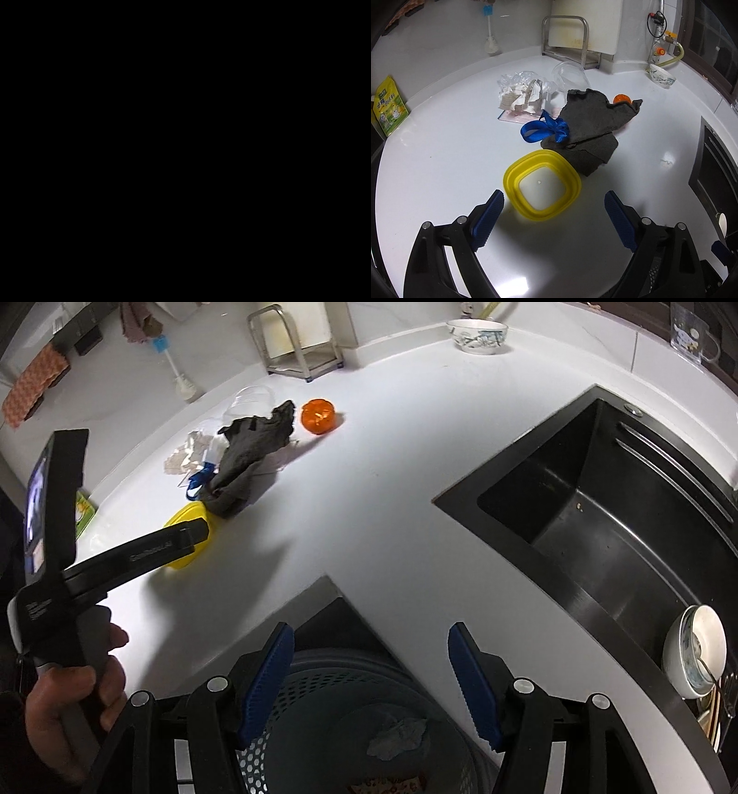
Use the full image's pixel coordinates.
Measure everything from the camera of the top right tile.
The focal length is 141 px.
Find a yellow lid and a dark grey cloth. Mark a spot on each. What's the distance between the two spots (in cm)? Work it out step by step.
Yellow lid: at (542, 197), depth ≈ 14.6 cm
Dark grey cloth: at (591, 128), depth ≈ 16.0 cm
Difference across the image ≈ 9.5 cm
Depth difference = 16.0 - 14.6 = 1.4 cm
Total distance = √(difference across the image² + depth difference²) = √(9.5² + 1.4²) = 9.6 cm
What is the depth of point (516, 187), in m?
0.149
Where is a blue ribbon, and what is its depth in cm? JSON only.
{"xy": [545, 132], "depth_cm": 18.2}
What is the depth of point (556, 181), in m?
0.157
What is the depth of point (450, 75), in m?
0.301
